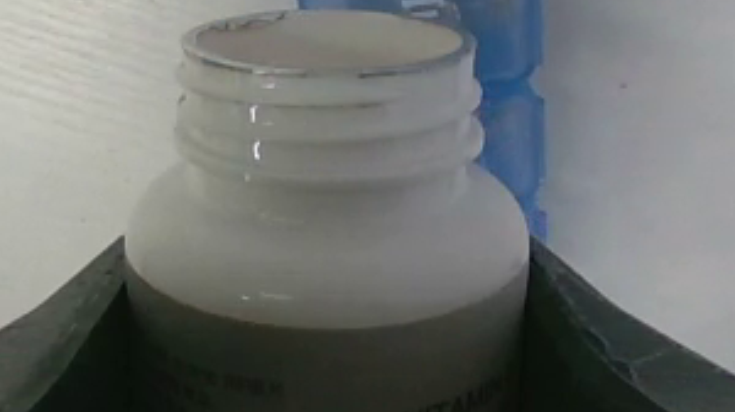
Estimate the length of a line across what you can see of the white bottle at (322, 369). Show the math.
True span ≈ 4.5 cm
Edge pixels: (133, 369), (515, 369)
Apparent span = 515 - 133 = 382 px
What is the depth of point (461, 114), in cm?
10.5
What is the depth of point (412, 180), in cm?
10.1
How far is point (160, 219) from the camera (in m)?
0.11
